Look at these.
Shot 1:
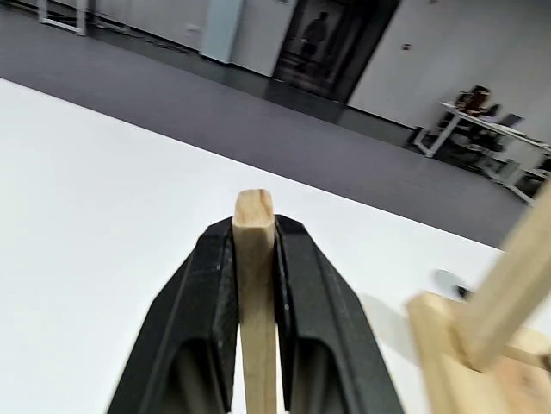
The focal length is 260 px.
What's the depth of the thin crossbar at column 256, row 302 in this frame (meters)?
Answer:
0.082 m.
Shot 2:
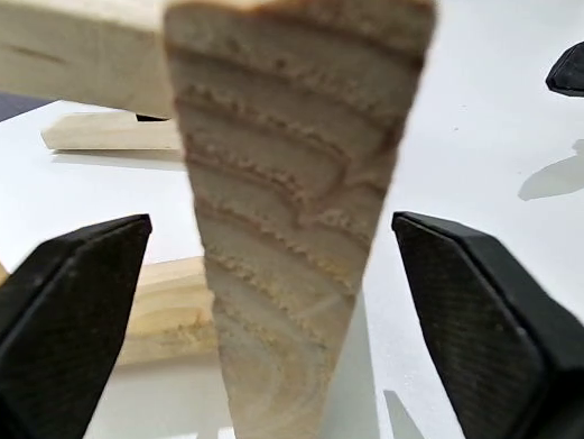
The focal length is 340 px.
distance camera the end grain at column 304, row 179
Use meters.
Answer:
0.057 m.
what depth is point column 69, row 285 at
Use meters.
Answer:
0.063 m.
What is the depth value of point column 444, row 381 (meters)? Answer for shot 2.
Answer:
0.072 m.
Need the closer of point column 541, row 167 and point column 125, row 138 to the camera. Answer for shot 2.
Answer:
Point column 541, row 167.
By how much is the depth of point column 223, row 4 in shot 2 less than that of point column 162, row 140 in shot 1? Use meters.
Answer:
0.360 m.
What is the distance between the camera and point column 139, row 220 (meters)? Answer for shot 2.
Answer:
0.093 m.
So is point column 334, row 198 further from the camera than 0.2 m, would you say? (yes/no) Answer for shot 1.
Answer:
Yes.
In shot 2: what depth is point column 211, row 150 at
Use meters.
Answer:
0.056 m.
